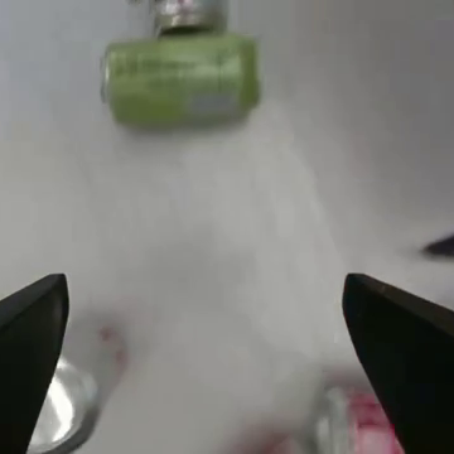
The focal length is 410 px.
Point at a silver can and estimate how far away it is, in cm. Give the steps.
Position in the image: (204, 19)
Edge pixels: (154, 18), (226, 18)
Size in the image = 226 - 154 = 72 px
True size ≈ 5.7 cm
Depth = focal length * true size / size in the image = 410 * 5.7 / 72 = 32.5 cm
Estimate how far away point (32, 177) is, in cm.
37.7
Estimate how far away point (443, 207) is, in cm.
35.6
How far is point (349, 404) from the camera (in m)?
0.31
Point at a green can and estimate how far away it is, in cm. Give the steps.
Position in the image: (179, 80)
Edge pixels: (102, 86), (256, 74)
Size in the image = sqrt((256 - 102)^2 + (86 - 74)^2) = 154 px
True size ≈ 11.8 cm
Depth = focal length * true size / size in the image = 410 * 11.8 / 154 = 31.4 cm
